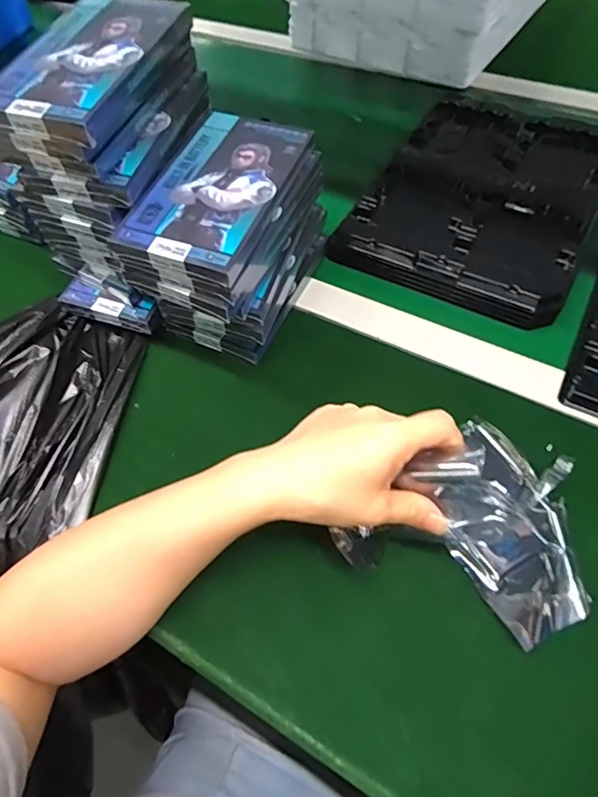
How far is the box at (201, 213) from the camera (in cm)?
38.6
